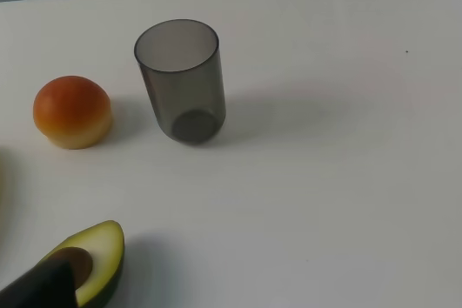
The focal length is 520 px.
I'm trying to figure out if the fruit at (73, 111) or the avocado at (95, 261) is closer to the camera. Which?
the avocado

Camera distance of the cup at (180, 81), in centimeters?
40.6 centimeters

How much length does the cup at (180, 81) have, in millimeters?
110 millimeters

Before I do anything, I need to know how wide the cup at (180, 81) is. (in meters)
0.064 meters

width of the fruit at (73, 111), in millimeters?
67 millimeters

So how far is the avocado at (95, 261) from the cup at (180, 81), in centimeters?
14.5 centimeters

